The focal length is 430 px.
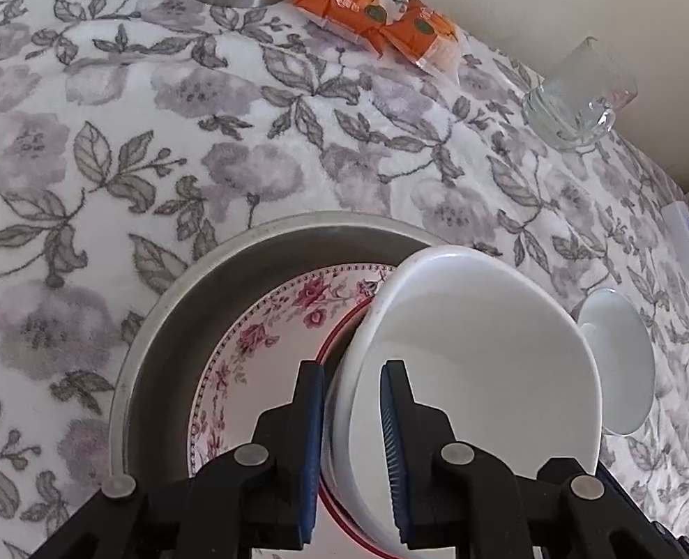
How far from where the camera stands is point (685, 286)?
44.4cm

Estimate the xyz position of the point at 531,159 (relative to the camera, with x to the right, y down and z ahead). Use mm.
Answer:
(182, -116, 378)

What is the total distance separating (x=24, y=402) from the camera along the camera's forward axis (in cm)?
17.4

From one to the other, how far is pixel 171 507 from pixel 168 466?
0.307 ft

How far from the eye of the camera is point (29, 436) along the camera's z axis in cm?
16.9

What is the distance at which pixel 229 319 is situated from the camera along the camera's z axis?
181 mm

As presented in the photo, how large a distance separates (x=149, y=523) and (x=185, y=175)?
228 millimetres

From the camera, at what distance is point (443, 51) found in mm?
344

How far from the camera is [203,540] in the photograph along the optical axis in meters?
0.057

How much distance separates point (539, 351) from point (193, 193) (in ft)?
0.698

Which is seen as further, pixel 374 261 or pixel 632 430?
pixel 632 430

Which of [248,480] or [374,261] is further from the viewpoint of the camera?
[374,261]

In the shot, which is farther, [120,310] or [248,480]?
[120,310]

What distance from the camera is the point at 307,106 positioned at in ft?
0.985

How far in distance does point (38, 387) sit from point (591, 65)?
0.503 m

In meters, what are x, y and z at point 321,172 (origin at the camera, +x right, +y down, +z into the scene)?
(-0.016, -0.074, 0.290)

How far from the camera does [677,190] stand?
537mm
